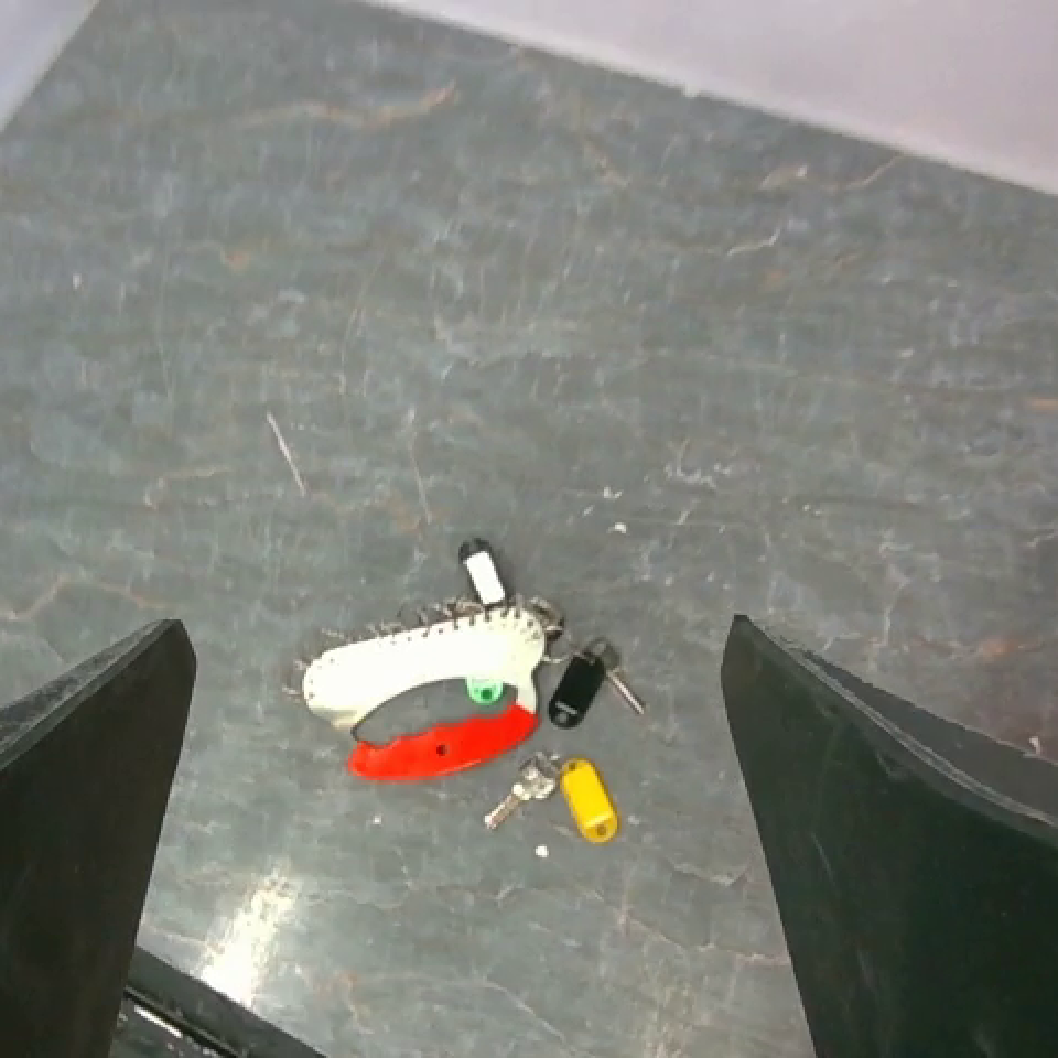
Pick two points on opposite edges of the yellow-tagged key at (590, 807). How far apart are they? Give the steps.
Real span ≈ 4.9 cm
Opposite edges: (572, 759), (604, 841)
Span in the image = √((604 − 572)² + (841 − 759)²) = 88 px
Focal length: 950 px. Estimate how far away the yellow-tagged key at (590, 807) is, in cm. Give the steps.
Depth = focal length × real span ÷ span in the image = 950 × 4.9 ÷ 88 = 52.9 cm
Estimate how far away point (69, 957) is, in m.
0.10
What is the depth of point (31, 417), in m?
0.69
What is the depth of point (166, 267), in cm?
71.8
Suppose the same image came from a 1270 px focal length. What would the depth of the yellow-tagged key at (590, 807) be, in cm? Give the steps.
Depth = focal length × real span ÷ span in the image = 1270 × 4.9 ÷ 88 = 70.7 cm
